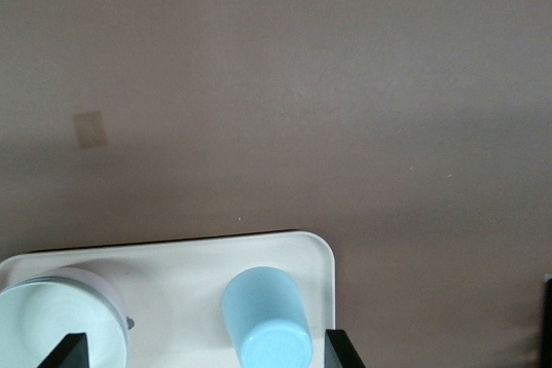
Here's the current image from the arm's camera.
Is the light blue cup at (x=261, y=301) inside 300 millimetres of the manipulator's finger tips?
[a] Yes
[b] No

[a] Yes

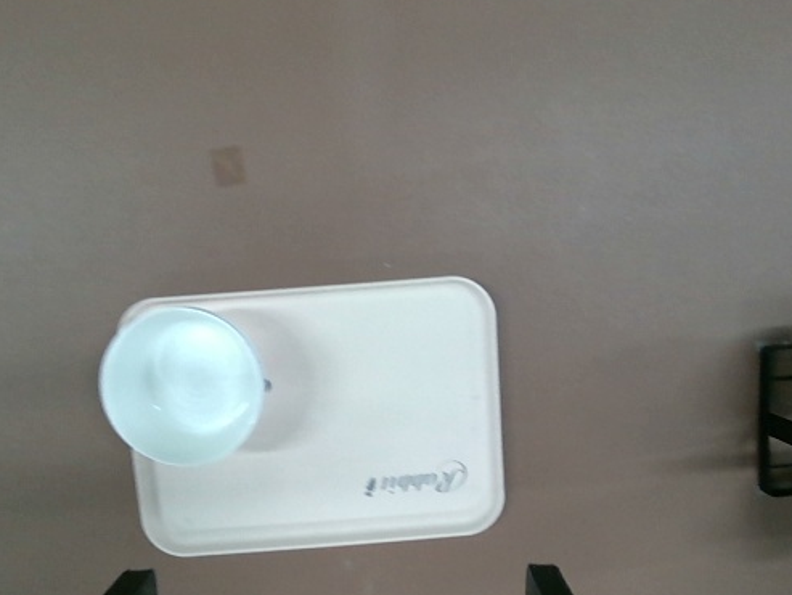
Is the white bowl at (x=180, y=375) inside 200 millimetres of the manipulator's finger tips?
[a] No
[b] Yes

[a] No

